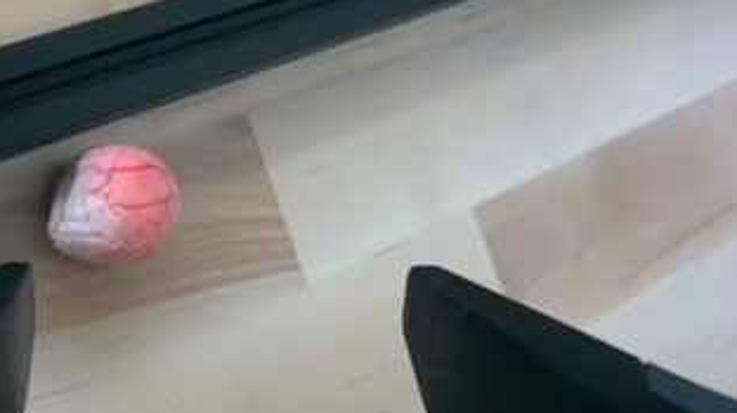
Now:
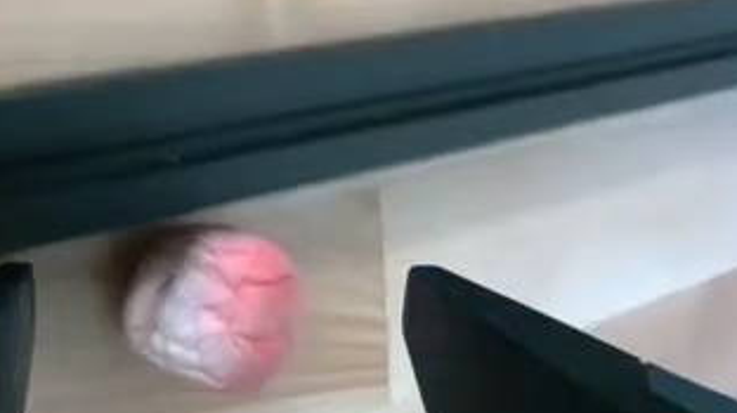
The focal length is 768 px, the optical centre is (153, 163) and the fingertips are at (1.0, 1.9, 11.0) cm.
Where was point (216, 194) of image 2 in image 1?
[90, 113]
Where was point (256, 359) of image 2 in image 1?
[136, 220]
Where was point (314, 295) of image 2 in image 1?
[210, 202]
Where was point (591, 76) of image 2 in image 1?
out of view
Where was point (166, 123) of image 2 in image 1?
[31, 68]
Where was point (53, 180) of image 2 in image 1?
out of view
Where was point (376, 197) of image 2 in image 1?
[246, 121]
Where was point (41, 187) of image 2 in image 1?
out of view
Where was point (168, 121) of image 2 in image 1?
[37, 69]
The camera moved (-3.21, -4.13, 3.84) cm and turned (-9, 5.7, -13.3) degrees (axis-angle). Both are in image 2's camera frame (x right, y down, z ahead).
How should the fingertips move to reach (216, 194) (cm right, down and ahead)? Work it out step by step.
In image 1: (90, 113)
Lens distortion: small
Without the rotation = (90, 113) rotated by (9, -5.7, 13.3) degrees = (38, -34)
Disparity in y = -34 - 194 = -228 px
Pixels from centre = -34 - 163 = -197 px
Depth = (focal length · move down - pixels from centre · move ahead) / disparity = (768 · (-4.13) - (-197) · 3.84) / (-228) = (-3171.84 - (-756.48)) / (-228) = -2415.36 / (-228) = 10.6 cm
Right of the camera = (x - centre x) · depth / focal length = (216 - 153) · 10.6 / 768 = 0.9 cm
Down from the camera = (y - centre y) · depth / focal length = (194 - 163) · 10.6 / 768 = 0.4 cm
Offset = (right, down, depth) - fingertips = (0.9, 0.4, 10.6) - (1.0, 1.9, 11.0) = (-0.1, -1.5, -0.4) cm
Would the fingertips close on that exact spot? maybe
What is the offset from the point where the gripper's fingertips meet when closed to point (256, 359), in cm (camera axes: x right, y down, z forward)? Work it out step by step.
In image 1: (136, 220)
Lens distortion: small
Without the rotation = (136, 220) rotated by (9, -5.7, 13.3) degrees = (61, 86)
Disparity in y = 86 - 359 = -273 px
Pixels from centre = 86 - 163 = -77 px
Depth = (focal length · move down - pixels from centre · move ahead) / disparity = (768 · (-4.13) - (-77) · 3.84) / (-273) = (-3171.84 - (-295.68)) / (-273) = -2876.16 / (-273) = 10.5 cm
Right of the camera = (x - centre x) · depth / focal length = (256 - 153) · 10.5 / 768 = 1.4 cm
Down from the camera = (y - centre y) · depth / focal length = (359 - 163) · 10.5 / 768 = 2.7 cm
Offset = (right, down, depth) - fingertips = (1.4, 2.7, 10.5) - (1.0, 1.9, 11.0) = (0.4, 0.8, -0.5) cm
Would the fingertips close on that exact spot? yes
